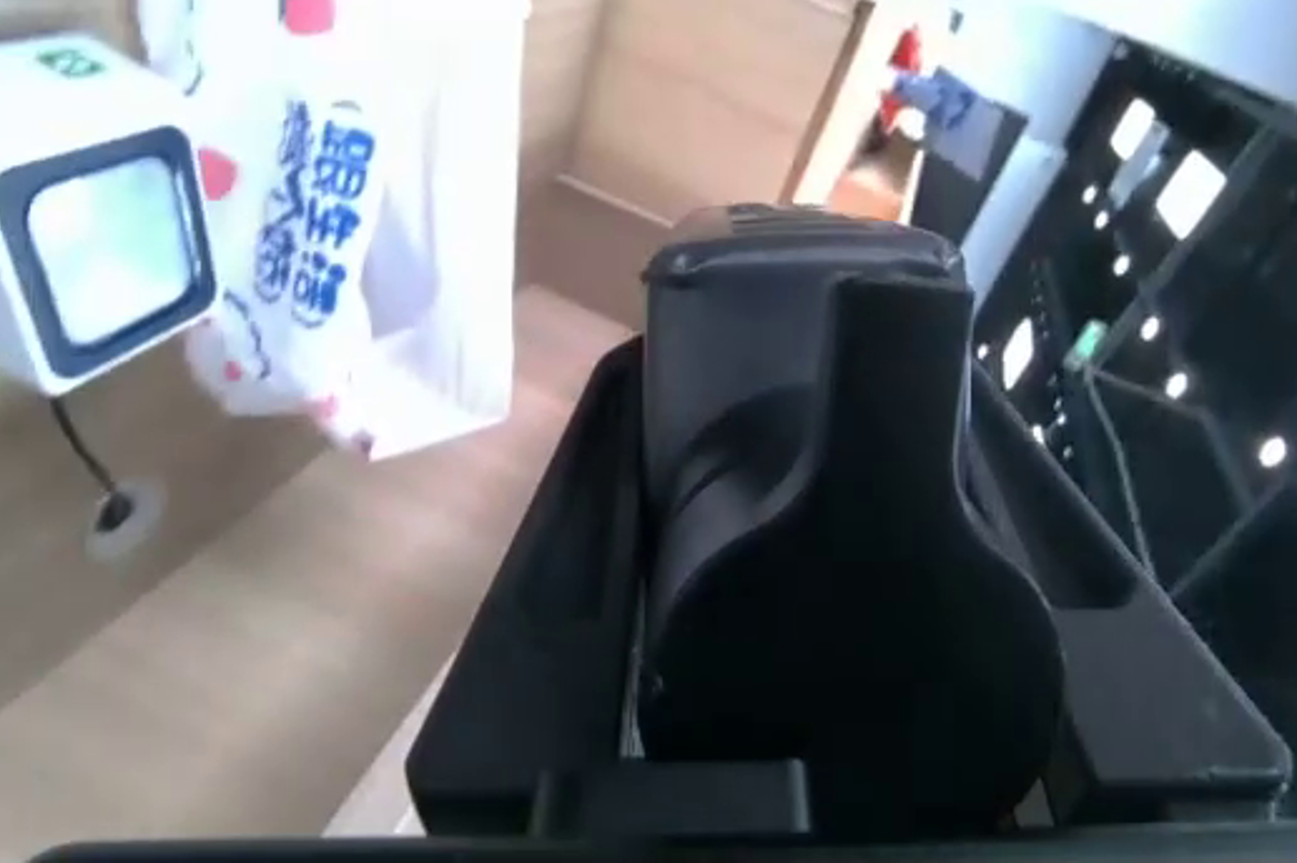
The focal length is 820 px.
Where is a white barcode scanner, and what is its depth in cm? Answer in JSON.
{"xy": [61, 224], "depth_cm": 29.1}
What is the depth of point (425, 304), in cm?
54.9
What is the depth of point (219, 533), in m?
0.56
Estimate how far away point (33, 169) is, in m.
0.28
